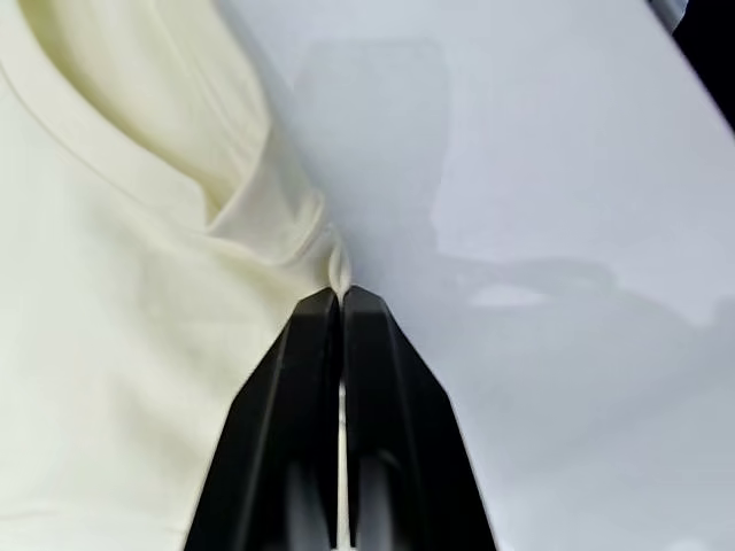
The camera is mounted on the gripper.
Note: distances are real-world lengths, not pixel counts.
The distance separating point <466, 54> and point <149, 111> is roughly 9.6 centimetres.
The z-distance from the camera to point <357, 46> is 10.8 centimetres.
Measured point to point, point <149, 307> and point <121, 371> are 2.6 centimetres apart.
